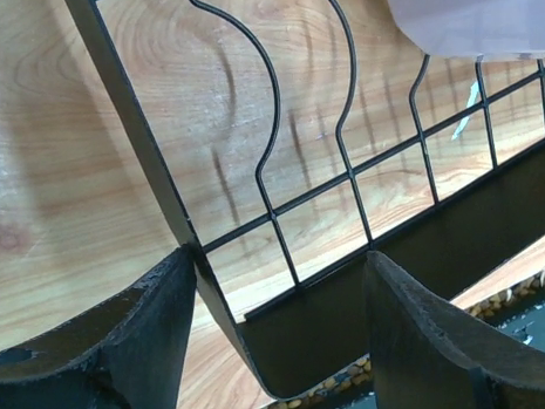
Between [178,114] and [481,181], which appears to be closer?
[178,114]

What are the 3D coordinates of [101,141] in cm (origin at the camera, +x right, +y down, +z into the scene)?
(-6.1, -2.3, 18.2)

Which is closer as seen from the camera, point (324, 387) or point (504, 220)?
point (504, 220)

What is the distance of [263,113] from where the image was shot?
203 mm

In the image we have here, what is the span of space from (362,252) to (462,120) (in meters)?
0.082

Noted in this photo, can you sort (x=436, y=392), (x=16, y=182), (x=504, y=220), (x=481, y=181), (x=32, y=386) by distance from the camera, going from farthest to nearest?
(x=481, y=181)
(x=504, y=220)
(x=16, y=182)
(x=436, y=392)
(x=32, y=386)

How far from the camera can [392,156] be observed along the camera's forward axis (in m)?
0.212

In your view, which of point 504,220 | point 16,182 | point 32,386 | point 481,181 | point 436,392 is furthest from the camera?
point 481,181

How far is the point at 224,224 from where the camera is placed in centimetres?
20.8

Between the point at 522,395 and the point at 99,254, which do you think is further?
the point at 99,254

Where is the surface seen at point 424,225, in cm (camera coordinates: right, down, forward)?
(7.2, 1.0, 23.8)

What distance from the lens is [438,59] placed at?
231 mm

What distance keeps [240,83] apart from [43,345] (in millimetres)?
138

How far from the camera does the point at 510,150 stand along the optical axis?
0.863ft

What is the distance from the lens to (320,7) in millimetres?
202

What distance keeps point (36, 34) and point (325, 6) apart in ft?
0.354

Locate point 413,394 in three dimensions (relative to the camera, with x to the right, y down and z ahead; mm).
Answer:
(26, 35, 94)

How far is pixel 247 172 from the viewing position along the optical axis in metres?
0.207

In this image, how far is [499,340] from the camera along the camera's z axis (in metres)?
0.085

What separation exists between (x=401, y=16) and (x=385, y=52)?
0.059 feet

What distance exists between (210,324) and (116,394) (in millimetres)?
147

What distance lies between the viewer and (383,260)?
5.22 inches

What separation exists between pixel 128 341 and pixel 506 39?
16.2cm
